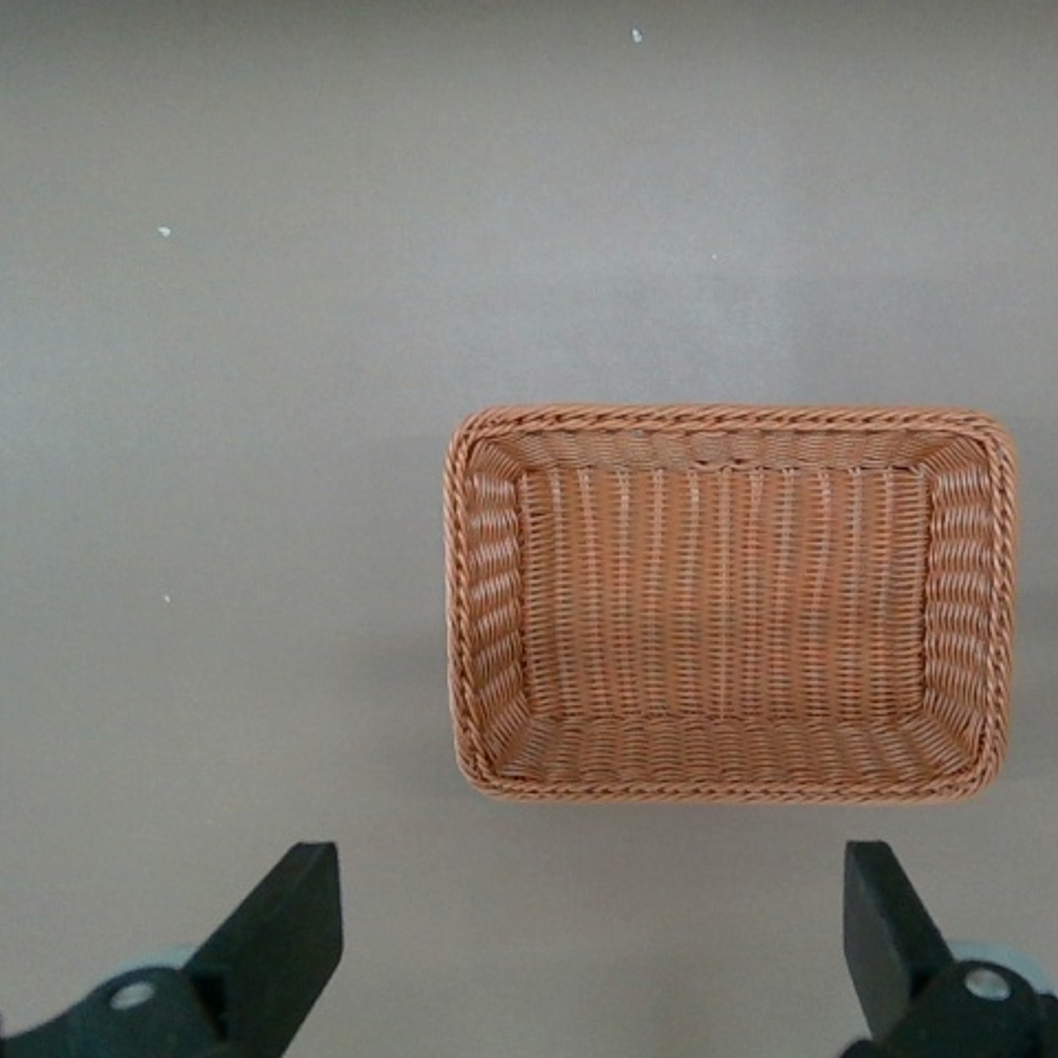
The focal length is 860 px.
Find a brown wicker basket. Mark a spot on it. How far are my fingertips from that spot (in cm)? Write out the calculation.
Where the fingertips would meet: at (594, 861), depth ≈ 16.4 cm
Brown wicker basket: at (717, 605), depth ≈ 57.8 cm
Ahead = object depth - fingertip depth = 57.8 - 16.4 = 41.4 cm
Right of the fingertips ≈ 5.7 cm
Down from the fingertips ≈ -1.7 cm
Straight-line distance = √(ahead² + right² + down²) = √(41.4² + 5.7² + (-1.7)²) = 41.8 cm
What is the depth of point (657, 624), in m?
0.579
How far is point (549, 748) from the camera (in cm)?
56.5
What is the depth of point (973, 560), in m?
0.533
